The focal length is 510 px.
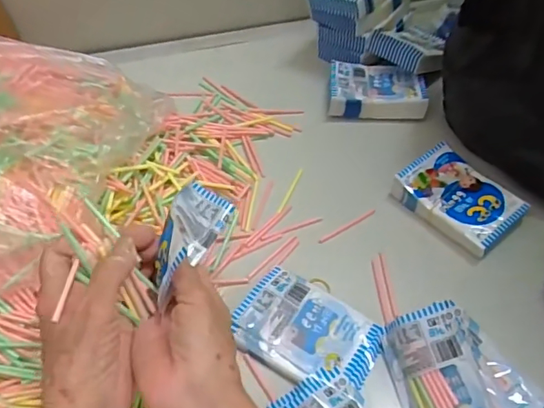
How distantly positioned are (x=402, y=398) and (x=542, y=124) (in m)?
0.26

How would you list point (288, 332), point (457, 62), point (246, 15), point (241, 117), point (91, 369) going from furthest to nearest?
point (246, 15) → point (241, 117) → point (457, 62) → point (288, 332) → point (91, 369)

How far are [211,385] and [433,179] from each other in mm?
301

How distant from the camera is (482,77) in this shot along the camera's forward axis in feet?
1.51

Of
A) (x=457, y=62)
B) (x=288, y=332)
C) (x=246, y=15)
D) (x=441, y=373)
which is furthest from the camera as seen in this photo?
(x=246, y=15)

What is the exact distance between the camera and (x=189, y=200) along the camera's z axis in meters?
0.40

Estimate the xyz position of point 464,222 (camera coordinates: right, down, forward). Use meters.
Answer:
(0.174, 0.017, 0.460)

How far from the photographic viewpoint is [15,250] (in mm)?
424

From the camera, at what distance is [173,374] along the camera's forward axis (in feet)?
0.99

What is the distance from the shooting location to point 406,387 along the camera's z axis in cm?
38.7

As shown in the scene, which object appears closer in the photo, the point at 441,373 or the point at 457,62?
the point at 441,373

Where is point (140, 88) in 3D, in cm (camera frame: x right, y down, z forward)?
(-13.9, -12.2, 53.8)

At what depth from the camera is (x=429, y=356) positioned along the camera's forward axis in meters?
0.38

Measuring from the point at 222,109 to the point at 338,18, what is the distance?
0.17 meters

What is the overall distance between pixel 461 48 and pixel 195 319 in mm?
331

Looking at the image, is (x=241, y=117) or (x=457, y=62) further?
(x=241, y=117)

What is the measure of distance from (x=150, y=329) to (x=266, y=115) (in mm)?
299

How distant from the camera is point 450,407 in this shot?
0.36m

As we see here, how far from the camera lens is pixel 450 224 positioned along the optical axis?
1.509ft

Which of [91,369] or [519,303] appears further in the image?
[519,303]

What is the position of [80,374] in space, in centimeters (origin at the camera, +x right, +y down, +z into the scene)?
(-11.0, 9.8, 29.3)

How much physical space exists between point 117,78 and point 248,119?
0.15 metres

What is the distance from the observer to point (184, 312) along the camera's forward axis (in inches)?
12.68
